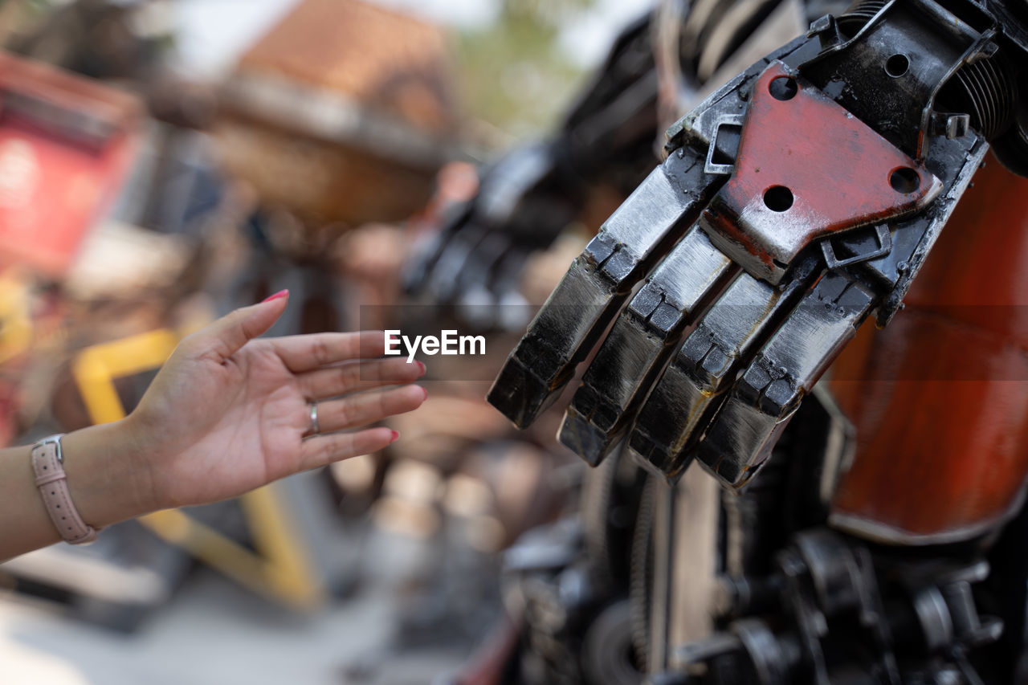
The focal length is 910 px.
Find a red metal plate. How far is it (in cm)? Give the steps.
Position in the image: (807, 177)
Edge pixels: (702, 220), (891, 144)
Span in pixels = √((891 − 702)² + (220 − 144)²) = 204 px
True span ≈ 11.5 cm
Depth = focal length × true span / span in pixels = 910 × 11.5 / 204 = 51.3 cm
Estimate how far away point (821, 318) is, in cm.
50.7
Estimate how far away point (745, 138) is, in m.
0.52
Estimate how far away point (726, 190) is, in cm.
51.6
